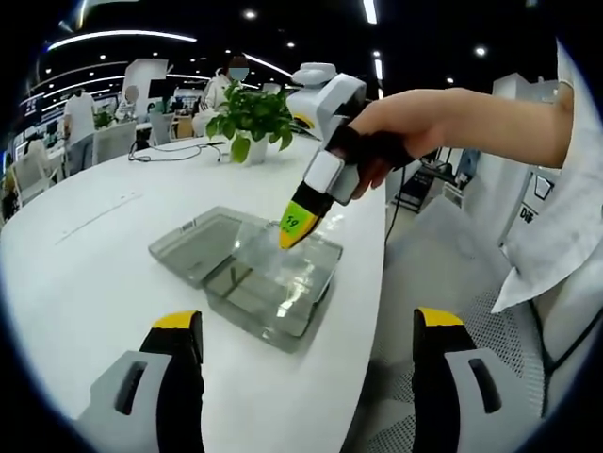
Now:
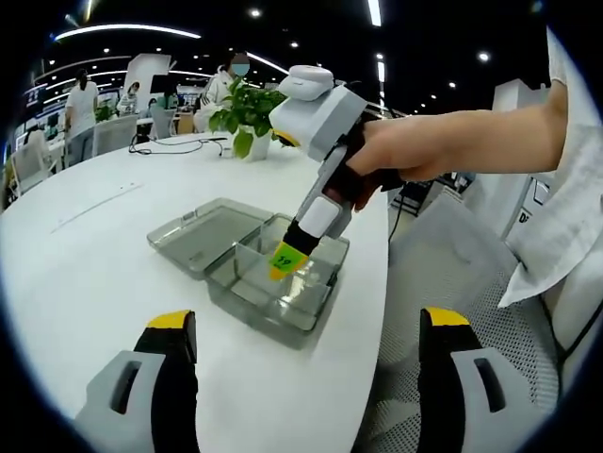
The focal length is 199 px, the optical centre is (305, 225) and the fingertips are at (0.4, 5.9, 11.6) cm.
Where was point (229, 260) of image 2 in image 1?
[226, 269]
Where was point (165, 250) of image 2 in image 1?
[165, 261]
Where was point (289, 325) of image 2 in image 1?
[282, 331]
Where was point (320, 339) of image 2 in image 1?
[313, 343]
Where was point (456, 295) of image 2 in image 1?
[450, 299]
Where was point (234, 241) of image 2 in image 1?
[231, 249]
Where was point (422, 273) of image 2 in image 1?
[417, 275]
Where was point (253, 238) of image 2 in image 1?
[250, 245]
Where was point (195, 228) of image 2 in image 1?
[194, 238]
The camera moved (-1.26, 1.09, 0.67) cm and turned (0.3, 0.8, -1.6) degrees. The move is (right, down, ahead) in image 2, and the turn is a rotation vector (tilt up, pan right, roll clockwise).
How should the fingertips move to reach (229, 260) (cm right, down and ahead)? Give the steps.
Match in image 1: (226, 269)
Lens distortion: small
With the camera's turn undone = (226, 269) rotated by (-0.3, -0.8, 1.6) degrees = (221, 268)
Parallax in x = 221 - 229 = -8 px, too small to triangulate
Estimated depth: about 20.9 cm
Right of the camera: about -8.6 cm
Down from the camera: about 4.0 cm
Offset = (right, down, depth) - fingertips = (-8.6, 4.0, 20.9) - (0.4, 5.9, 11.6) = (-9.0, -1.9, 9.3) cm
Would the fingertips close on that exact spot? no
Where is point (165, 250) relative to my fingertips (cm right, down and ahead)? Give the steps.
Match in image 1: (165, 261)
Lens distortion: too large to triangulate
Estimated depth: about 19.4 cm
Right of the camera: about -16.9 cm
Down from the camera: about 3.0 cm
Offset = (right, down, depth) - fingertips = (-16.9, 3.0, 19.4) - (0.4, 5.9, 11.6) = (-17.3, -2.9, 7.8) cm
Would the fingertips close on that exact spot? no
